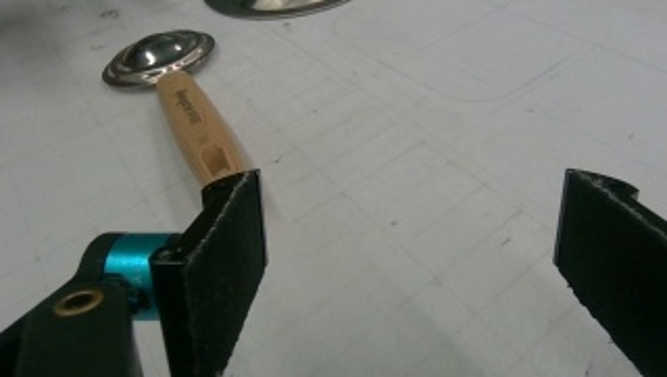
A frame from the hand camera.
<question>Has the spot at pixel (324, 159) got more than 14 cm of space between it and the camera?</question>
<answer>Yep.</answer>
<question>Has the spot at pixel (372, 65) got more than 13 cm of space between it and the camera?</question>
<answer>Yep.</answer>
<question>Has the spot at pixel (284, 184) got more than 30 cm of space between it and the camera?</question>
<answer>Nope.</answer>
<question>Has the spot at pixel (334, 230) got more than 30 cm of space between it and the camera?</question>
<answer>Nope.</answer>
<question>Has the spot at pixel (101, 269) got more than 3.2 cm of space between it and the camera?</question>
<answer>Yep.</answer>
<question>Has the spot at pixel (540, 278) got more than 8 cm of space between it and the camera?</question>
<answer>Yep.</answer>
